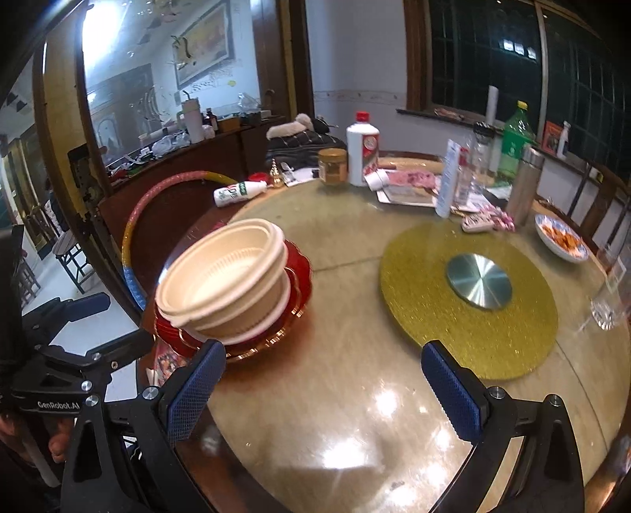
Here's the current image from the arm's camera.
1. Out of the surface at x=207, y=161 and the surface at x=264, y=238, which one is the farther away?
surface at x=207, y=161
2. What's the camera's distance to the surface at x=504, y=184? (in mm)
565
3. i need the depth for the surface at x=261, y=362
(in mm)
280
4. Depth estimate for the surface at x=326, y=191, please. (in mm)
605
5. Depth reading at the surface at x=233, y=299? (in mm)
175
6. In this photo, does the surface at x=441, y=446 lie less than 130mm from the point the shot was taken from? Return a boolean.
False
